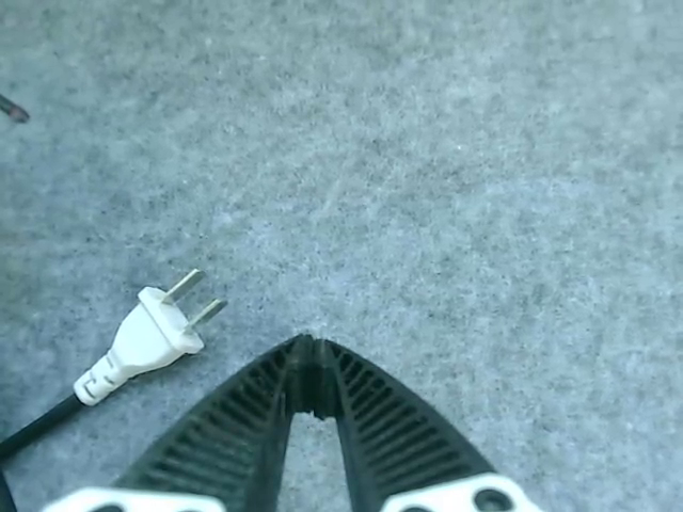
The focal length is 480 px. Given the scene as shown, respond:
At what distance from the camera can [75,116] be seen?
168 millimetres

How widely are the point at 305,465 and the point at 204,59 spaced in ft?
0.467

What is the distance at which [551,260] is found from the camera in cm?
16.0

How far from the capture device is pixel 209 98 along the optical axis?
0.556 feet

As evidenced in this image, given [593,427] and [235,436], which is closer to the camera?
[235,436]

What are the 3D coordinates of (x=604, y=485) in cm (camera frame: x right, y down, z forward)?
(7.8, 7.1, 14.9)

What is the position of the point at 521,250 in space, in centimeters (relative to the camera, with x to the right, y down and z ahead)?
(5.6, -0.2, 16.0)

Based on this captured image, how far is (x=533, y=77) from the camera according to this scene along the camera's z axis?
0.560 feet

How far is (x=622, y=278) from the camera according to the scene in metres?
0.159

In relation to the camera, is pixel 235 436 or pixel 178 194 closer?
pixel 235 436

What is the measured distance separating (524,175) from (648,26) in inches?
2.96

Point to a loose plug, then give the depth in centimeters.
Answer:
[154,330], 14.5 centimeters

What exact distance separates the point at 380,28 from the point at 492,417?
139 millimetres

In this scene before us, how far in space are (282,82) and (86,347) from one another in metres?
0.110

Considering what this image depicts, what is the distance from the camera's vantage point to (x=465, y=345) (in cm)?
15.5

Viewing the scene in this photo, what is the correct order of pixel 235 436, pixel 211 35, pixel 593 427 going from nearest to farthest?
pixel 235 436 < pixel 593 427 < pixel 211 35

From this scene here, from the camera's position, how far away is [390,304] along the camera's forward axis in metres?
0.157

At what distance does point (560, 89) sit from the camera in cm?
17.0
